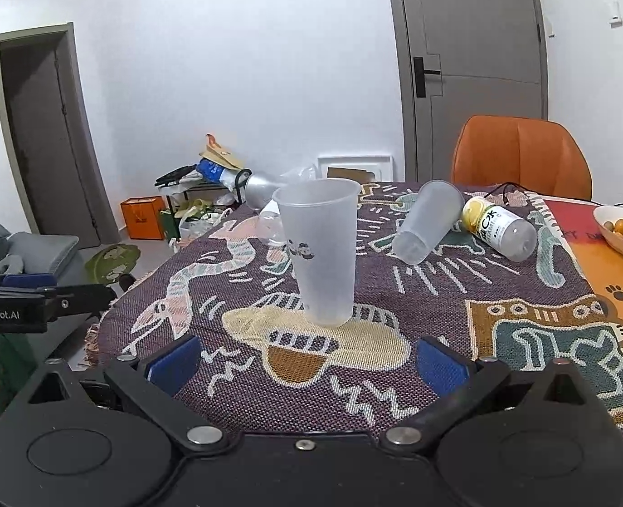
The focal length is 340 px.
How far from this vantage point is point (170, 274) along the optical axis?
1.723 ft

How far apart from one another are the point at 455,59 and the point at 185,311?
186.8cm

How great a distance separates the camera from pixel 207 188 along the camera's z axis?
7.187 feet

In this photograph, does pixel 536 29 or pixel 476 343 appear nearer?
pixel 476 343

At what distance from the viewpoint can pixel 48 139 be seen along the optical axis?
2.254 meters

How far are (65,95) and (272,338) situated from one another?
3028mm

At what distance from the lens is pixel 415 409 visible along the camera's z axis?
26.4 centimetres

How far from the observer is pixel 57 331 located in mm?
1312

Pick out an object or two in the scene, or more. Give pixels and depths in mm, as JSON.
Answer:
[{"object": "bottle", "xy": [498, 227], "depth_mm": 437}]

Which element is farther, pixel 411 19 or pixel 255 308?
pixel 411 19

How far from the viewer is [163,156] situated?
2.349 metres

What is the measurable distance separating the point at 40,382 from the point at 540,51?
2.195 meters

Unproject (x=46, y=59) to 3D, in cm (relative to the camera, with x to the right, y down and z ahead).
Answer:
(-230.8, -171.7, 189.3)

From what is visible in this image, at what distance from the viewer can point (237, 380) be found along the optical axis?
0.319m

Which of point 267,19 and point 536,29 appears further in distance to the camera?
point 267,19

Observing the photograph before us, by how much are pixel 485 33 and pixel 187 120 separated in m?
2.014

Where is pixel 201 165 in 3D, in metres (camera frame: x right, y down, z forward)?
(-0.720, -0.580, 2.102)

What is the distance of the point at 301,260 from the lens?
1.097 feet
